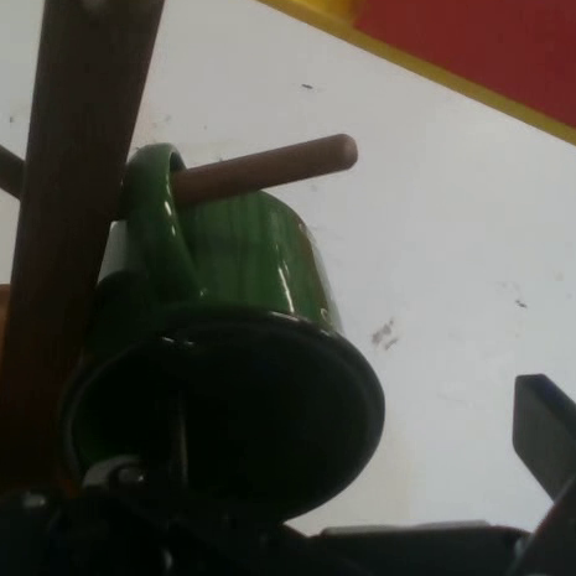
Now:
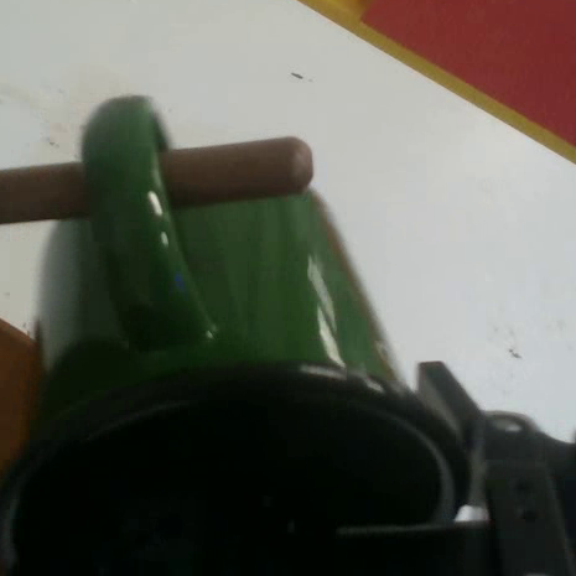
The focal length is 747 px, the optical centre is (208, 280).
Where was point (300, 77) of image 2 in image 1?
[310, 87]
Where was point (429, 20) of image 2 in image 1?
[416, 22]
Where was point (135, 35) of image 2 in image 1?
[165, 66]
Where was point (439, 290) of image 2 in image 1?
[450, 257]
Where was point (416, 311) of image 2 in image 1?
[433, 276]
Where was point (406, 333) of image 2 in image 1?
[427, 295]
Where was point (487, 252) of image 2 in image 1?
[489, 222]
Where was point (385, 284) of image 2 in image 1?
[404, 256]
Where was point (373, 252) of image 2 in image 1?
[390, 230]
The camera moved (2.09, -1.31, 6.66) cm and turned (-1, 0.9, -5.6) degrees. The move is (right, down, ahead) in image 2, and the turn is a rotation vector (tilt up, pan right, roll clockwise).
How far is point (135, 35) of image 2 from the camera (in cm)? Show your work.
In image 1: (165, 66)
Lens distortion: small
With the camera's turn undone = (165, 66) rotated by (1, -0.9, 5.6) degrees = (175, 48)
Parallax in x = 175 - 135 = 40 px
Pixels from centre = 175 - 208 = -33 px
Depth = (focal length × move right - pixels from centre × move ahead) / parallax = (747 × 2.09 - (-33) × 6.66) / 40 = (1561.23 - (-219.78)) / 40 = 1781.01 / 40 = 44.5 cm
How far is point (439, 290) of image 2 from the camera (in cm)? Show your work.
In image 1: (450, 257)
Lens distortion: small
With the camera's turn undone = (450, 257) rotated by (1, -0.9, 5.6) degrees = (439, 267)
Parallax in y = 267 - 290 = -23 px
Pixels from centre = 267 - 280 = -13 px
Depth = (focal length × move down - pixels from centre × move ahead) / parallax = (747 × (-1.31) - (-13) × 6.66) / (-23) = (-978.57 - (-86.58)) / (-23) = -891.99 / (-23) = 38.8 cm
